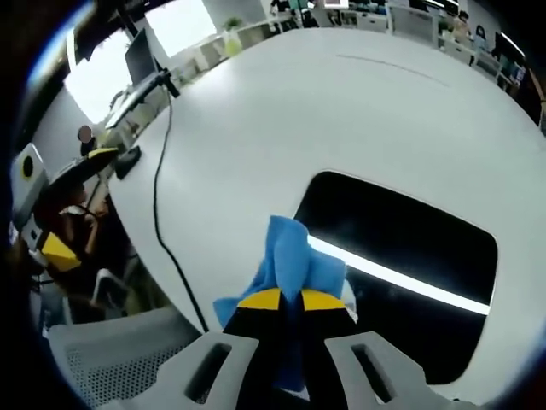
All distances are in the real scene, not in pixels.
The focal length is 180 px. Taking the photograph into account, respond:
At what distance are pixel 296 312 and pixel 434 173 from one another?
190mm

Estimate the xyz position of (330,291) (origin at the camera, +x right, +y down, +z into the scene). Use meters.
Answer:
(0.031, 0.053, 0.104)

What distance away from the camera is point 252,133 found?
22.6 cm

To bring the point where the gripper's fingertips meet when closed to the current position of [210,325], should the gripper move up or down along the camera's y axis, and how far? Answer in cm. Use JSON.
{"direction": "down", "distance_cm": 5.3}

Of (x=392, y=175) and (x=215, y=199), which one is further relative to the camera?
(x=215, y=199)

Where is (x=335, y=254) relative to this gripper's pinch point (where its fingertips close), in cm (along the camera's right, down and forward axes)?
(3.0, -2.0, 0.6)

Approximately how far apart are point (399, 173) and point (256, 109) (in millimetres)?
225

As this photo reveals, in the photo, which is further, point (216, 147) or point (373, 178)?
point (216, 147)

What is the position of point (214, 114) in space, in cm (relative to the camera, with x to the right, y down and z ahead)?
(-12.7, -17.8, 28.7)

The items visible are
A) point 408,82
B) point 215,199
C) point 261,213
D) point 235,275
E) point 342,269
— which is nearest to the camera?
point 342,269

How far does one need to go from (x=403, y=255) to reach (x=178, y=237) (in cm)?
22.8

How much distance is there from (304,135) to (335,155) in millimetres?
49

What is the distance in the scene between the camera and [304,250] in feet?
0.381

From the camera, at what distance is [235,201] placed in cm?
18.3

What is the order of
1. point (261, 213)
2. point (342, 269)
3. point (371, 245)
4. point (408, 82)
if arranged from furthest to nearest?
point (408, 82), point (261, 213), point (371, 245), point (342, 269)

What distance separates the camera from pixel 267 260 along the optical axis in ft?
0.407

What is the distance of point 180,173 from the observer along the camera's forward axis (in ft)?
0.765

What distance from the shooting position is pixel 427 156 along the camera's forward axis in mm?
150

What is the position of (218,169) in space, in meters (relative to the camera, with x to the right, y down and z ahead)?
(-0.079, -0.049, 0.212)

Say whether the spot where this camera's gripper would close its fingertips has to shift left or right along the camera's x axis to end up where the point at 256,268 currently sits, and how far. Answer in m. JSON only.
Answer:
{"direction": "left", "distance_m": 0.033}

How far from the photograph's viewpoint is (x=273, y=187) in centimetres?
17.9

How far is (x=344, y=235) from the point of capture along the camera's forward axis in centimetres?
13.8

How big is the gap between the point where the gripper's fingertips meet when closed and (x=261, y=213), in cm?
7.3

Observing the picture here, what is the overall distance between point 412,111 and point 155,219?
15.76 inches

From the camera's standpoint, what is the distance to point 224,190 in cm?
19.3

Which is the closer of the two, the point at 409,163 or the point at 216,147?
the point at 409,163

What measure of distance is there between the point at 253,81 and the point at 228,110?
114mm
